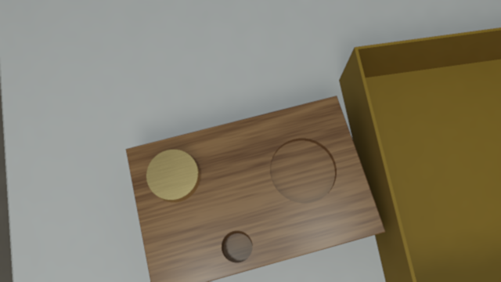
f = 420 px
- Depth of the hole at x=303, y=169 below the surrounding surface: 0.5 cm
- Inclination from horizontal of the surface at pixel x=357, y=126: 90°
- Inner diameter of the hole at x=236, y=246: 1.9 cm
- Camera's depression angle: 73°
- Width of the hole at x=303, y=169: 4.3 cm
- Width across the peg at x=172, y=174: 3.2 cm
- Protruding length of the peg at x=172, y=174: 1.1 cm
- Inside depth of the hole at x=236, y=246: 2.2 cm
